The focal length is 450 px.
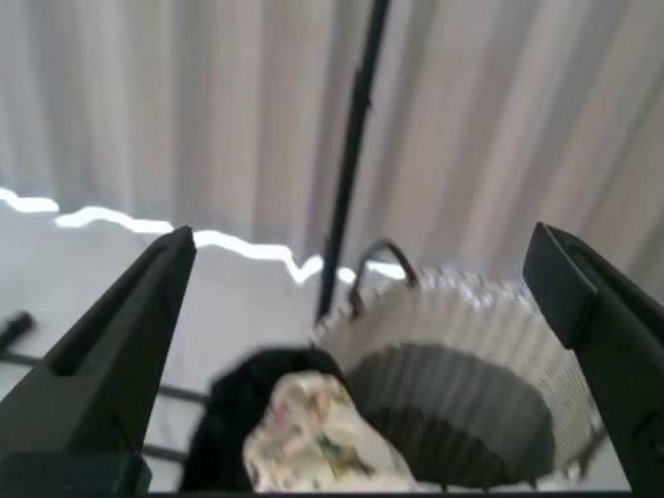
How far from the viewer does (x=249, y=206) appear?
4.641 ft

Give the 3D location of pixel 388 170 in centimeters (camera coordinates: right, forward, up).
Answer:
(16.0, 128.6, 22.4)

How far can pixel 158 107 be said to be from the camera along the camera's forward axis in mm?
1265

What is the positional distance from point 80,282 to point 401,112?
981 millimetres

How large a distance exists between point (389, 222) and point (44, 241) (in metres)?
1.034

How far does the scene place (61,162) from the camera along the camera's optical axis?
137.7cm

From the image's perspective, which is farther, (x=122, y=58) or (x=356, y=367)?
(x=122, y=58)

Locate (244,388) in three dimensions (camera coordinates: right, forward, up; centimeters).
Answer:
(-8.3, 42.0, -13.1)

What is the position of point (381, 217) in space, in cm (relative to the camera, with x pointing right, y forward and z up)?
(14.9, 137.0, 9.5)

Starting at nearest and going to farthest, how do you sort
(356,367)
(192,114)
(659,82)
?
(356,367) → (659,82) → (192,114)

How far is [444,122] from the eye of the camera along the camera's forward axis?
1.191 metres

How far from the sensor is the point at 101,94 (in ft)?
4.142

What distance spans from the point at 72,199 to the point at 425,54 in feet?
3.865

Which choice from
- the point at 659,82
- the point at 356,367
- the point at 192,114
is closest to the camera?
the point at 356,367

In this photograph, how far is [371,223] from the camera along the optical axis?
138.4 cm

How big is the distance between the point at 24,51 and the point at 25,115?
195mm

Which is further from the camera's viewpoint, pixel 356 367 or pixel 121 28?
pixel 121 28

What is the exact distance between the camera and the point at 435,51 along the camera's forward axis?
1.099 m

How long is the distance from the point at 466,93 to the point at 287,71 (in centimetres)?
46.8

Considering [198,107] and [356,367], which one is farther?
[198,107]

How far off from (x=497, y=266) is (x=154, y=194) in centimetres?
111.0

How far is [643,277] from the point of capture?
1.319m

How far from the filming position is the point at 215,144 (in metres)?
1.315
